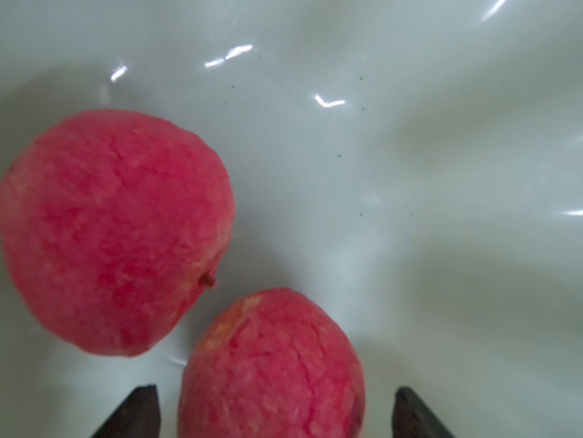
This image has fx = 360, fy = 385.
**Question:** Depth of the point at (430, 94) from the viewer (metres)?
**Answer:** about 0.130 m

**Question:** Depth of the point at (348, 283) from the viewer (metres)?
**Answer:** about 0.152 m

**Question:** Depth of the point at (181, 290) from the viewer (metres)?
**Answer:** about 0.092 m

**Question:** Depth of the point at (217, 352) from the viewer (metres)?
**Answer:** about 0.099 m

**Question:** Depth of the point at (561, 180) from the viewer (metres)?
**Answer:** about 0.121 m

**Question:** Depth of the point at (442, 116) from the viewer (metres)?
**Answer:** about 0.131 m

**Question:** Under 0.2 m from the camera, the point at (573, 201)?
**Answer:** yep

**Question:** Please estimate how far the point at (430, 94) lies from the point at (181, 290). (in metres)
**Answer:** about 0.104 m

